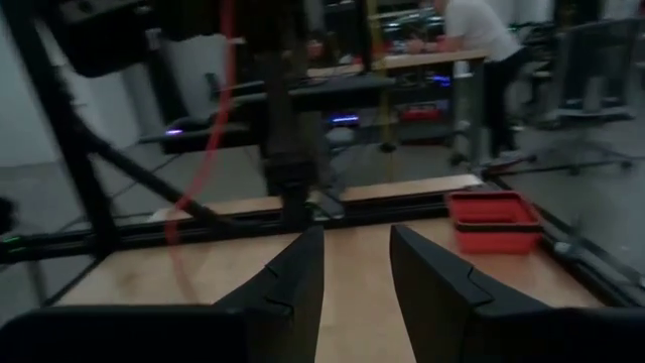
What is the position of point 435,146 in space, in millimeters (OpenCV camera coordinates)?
(1096, -357, 3243)

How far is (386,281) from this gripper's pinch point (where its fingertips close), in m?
0.351

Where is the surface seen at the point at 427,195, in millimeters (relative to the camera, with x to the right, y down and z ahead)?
(195, 24, 622)

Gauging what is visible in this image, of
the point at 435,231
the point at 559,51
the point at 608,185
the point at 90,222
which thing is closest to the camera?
the point at 435,231

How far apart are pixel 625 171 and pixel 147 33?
3114 mm

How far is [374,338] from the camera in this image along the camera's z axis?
35.1cm

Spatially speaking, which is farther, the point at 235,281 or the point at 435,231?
the point at 435,231

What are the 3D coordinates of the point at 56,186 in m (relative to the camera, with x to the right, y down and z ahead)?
(-2.948, 0.037, 3.538)

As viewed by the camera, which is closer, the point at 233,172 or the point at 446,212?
the point at 446,212

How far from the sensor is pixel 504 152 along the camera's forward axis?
264.1 centimetres

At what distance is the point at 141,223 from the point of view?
64.9 centimetres

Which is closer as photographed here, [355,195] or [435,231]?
[435,231]

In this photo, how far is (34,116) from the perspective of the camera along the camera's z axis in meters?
3.962

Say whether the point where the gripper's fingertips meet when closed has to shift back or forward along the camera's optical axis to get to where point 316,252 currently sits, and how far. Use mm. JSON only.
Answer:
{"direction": "back", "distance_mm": 27}

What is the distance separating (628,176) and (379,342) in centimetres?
279.2

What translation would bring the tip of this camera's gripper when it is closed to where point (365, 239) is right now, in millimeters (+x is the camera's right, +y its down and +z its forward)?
(55, 75, 428)

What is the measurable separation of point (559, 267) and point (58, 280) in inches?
29.72

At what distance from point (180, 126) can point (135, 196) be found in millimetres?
2406

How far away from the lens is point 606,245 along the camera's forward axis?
5.300 ft

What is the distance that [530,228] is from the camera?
0.428 m

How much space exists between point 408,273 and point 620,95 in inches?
118.94

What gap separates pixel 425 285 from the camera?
0.071m

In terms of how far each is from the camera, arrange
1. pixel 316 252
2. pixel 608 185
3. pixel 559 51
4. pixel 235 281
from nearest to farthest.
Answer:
pixel 316 252
pixel 235 281
pixel 608 185
pixel 559 51

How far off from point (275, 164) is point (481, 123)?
2272 millimetres

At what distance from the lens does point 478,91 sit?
2.330 metres

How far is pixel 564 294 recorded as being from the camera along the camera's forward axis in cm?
37.4

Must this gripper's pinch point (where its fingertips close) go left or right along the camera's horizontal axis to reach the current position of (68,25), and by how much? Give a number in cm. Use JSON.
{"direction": "left", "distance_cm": 14.1}
